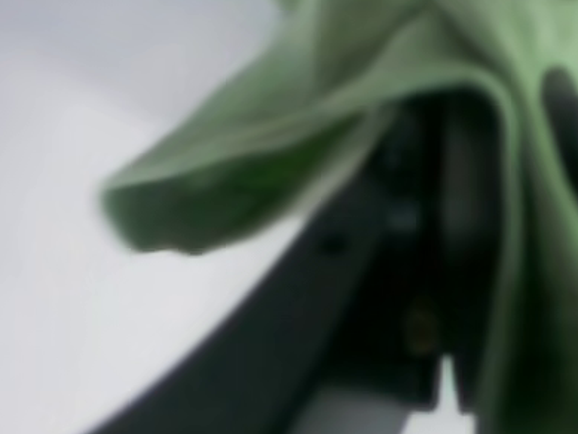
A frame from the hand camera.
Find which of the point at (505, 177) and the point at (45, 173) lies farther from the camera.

The point at (45, 173).

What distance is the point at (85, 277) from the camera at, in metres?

0.300 m.

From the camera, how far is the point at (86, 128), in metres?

0.308 m.

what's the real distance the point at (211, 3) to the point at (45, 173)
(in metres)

0.085 m.

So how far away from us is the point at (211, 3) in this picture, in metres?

0.323 m.

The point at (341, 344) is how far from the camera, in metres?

0.077 m.

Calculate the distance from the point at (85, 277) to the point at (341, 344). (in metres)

0.233 m.

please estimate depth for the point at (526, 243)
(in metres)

0.089 m.

